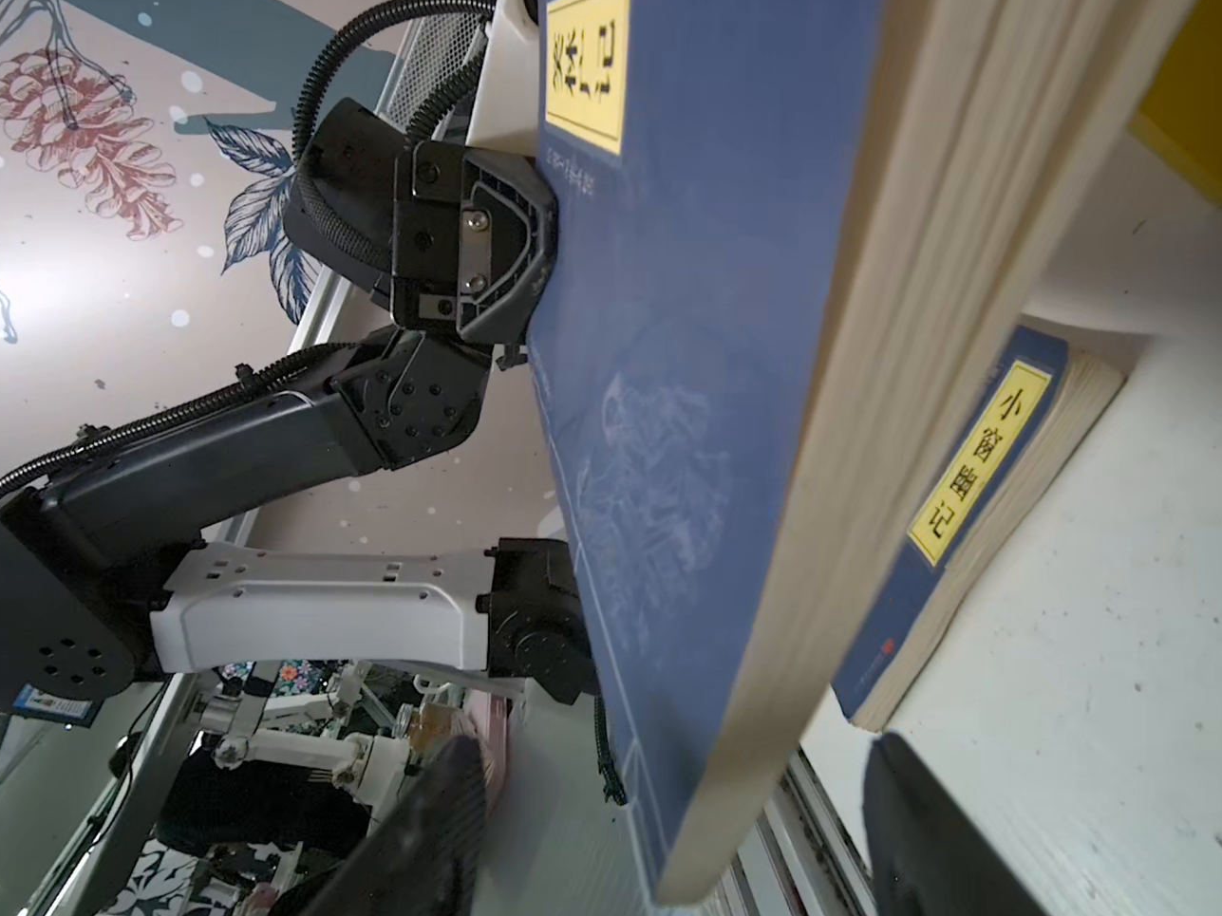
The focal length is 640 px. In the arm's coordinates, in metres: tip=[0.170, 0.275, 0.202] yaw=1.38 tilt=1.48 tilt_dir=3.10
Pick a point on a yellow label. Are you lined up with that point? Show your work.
Yellow label: at (965, 481)
Spot straight below the gripper: (666, 763)
Error right in the picture: about -0.016 m (measured in the arm's xy plane; from this camera angle, the point appears right of the landing spot)
Error up in the picture: about 0.164 m
Picture right, in the arm's axes = (cos(yaw), sin(yaw)) = (cos(1.38), sin(1.38)) = (0.190, 0.982)
Picture up, in the arm's axes = (-sin(yaw), cos(yaw)) = (-0.982, 0.190)
Move = error right * picture right + error up * picture up = -0.016 * (0.190, 0.982) + 0.164 * (-0.982, 0.190) = (-0.164, 0.015) m
Goal = tip + move = (0.170, 0.275) + (-0.164, 0.015) = (0.006, 0.290) m
Length of the move = sqrt((-0.164)^2 + 0.015^2) = 0.165 m
Lined up (within 0.02 m)? 0.165 >= 0.02, so no
